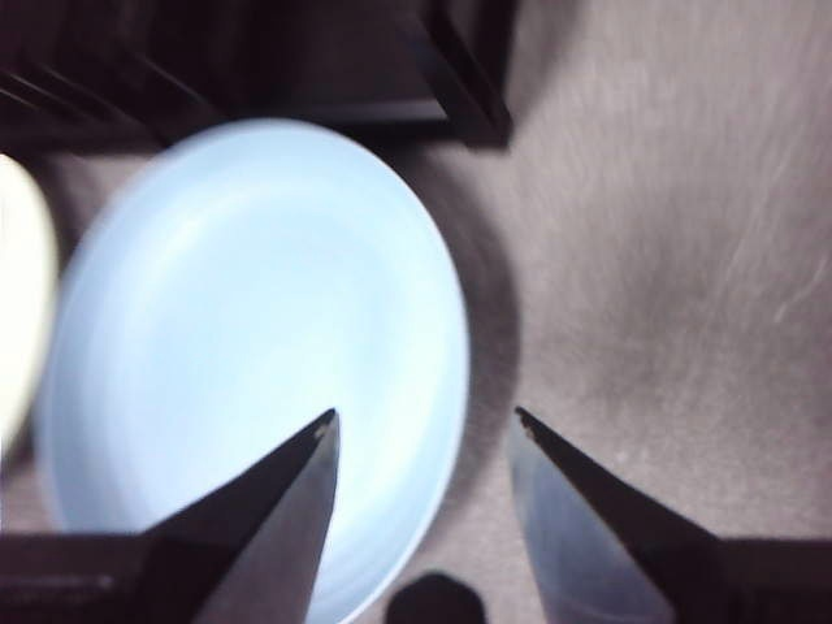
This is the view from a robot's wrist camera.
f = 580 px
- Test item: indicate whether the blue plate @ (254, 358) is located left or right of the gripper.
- Left.
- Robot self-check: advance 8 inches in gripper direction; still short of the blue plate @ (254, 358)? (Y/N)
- N.
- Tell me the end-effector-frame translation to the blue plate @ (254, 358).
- 3.0 inches to the left / 1.6 inches down / 4.6 inches forward.
